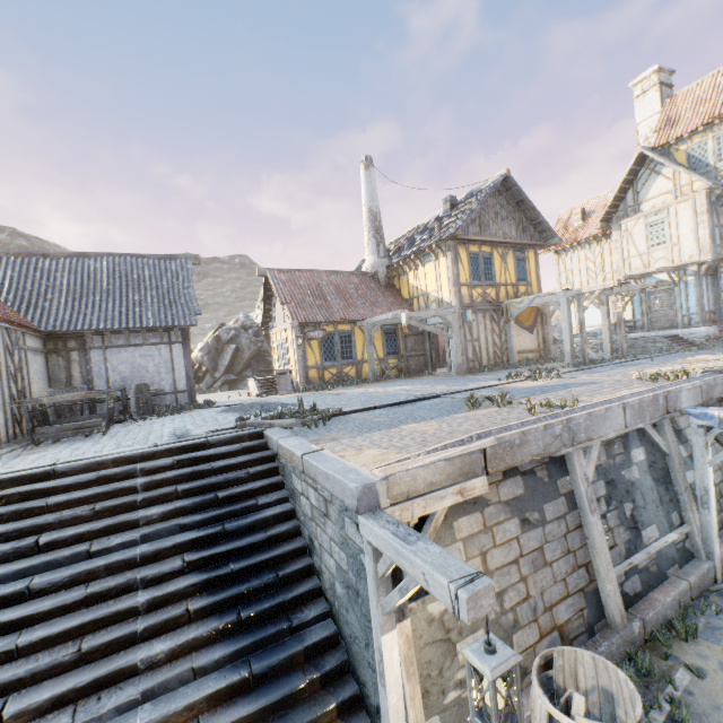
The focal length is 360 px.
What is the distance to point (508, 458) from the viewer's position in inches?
185

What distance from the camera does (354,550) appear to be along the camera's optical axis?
395 centimetres

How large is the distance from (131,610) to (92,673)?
64cm

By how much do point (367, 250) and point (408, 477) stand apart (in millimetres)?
17478

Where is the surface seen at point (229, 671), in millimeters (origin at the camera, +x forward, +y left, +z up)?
(4172, 1519, -3579)

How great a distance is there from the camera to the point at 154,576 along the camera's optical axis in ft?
15.8

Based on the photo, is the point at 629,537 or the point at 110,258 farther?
the point at 110,258

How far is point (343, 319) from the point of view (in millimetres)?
16219

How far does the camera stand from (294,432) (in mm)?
6918

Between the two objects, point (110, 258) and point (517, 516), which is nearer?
point (517, 516)

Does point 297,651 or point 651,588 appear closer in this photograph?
point 297,651

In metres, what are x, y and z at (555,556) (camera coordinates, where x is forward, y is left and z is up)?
(5.00, -2.68, -2.70)

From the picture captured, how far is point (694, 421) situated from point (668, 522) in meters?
1.82

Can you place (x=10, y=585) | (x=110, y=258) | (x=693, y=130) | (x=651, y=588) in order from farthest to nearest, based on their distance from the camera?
1. (x=693, y=130)
2. (x=110, y=258)
3. (x=651, y=588)
4. (x=10, y=585)

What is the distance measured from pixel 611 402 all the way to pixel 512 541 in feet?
10.8

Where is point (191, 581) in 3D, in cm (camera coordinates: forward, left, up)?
(480, 226, -292)

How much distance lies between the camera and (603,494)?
572cm

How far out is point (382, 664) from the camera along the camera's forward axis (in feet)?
11.6

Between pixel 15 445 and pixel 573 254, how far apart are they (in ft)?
90.3

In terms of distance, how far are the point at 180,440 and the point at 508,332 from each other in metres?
14.7

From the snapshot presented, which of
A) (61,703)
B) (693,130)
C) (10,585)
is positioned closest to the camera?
(61,703)

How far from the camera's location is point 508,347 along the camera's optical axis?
1695 centimetres

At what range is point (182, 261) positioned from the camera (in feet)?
48.1
